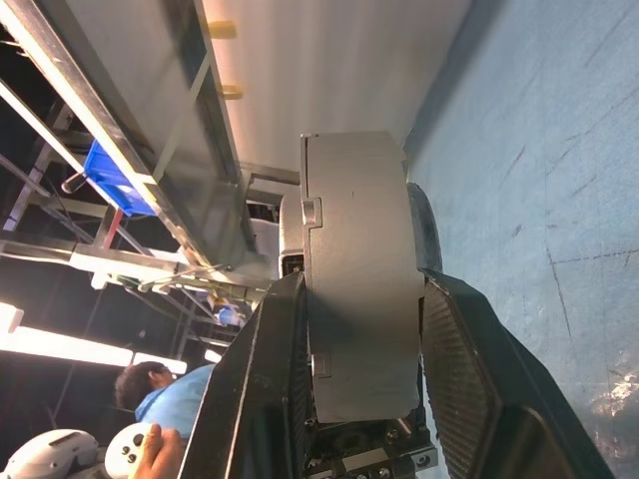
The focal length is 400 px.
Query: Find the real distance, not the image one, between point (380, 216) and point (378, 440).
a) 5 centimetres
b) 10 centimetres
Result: b) 10 centimetres
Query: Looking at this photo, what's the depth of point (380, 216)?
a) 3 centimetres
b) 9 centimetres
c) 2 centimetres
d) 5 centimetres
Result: b) 9 centimetres
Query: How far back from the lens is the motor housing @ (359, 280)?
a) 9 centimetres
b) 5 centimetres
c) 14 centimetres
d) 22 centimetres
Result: a) 9 centimetres
